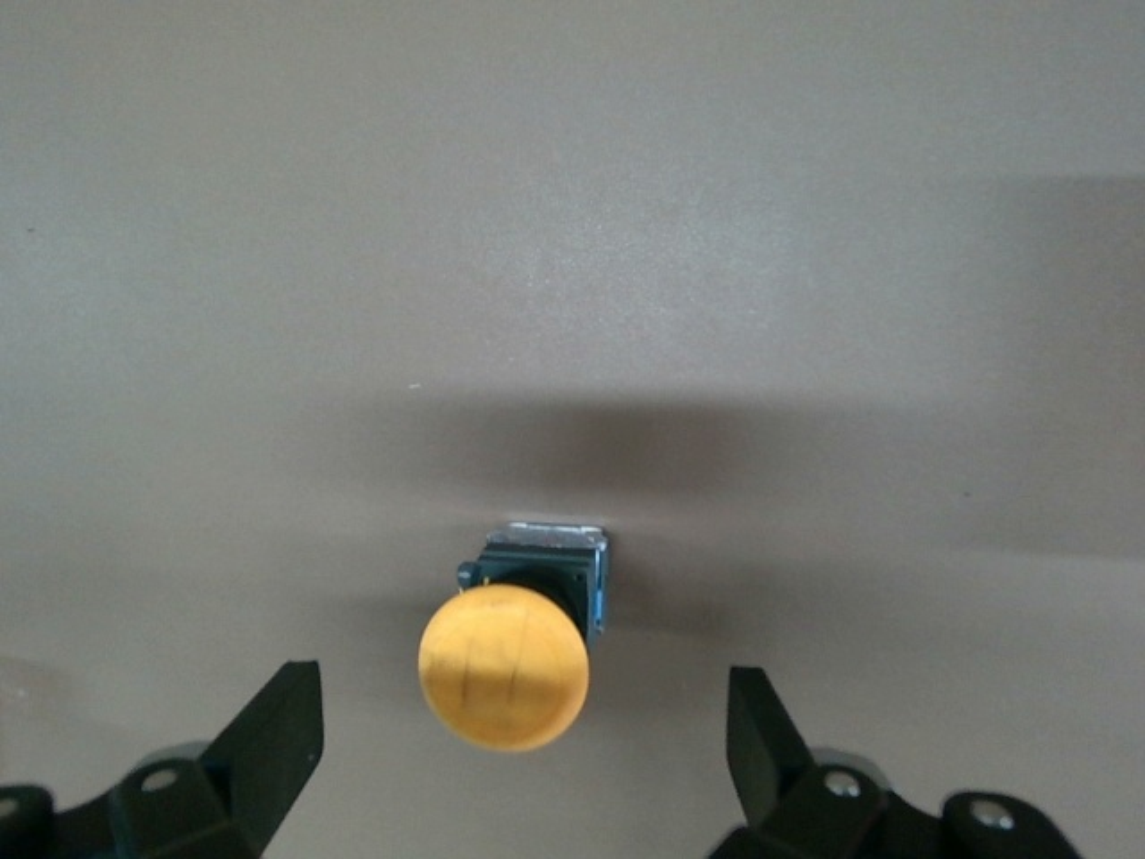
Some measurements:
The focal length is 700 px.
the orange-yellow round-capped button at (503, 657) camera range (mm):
151
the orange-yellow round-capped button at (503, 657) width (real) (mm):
38
